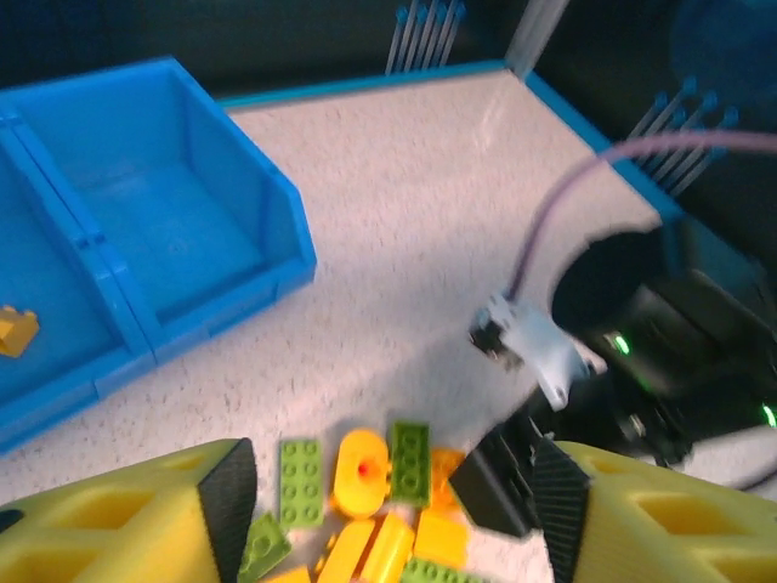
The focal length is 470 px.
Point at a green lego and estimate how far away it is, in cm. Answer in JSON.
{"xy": [300, 456], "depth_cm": 37.1}
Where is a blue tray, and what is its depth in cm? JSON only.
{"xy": [168, 211], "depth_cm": 47.7}
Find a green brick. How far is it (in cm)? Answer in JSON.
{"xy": [268, 547], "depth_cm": 31.9}
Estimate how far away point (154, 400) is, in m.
0.378
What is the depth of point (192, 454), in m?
0.082
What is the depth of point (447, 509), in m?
0.371
